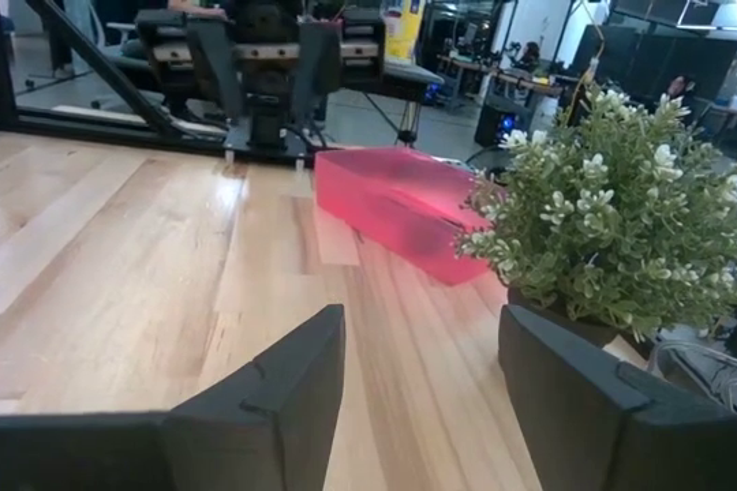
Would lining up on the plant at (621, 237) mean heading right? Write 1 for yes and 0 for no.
1
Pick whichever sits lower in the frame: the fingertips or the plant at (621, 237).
The fingertips
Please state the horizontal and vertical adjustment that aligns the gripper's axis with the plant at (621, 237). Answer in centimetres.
Right: 11.4 cm; down: 2.1 cm
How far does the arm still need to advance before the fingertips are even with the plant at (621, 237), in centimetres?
Around 12.4 cm
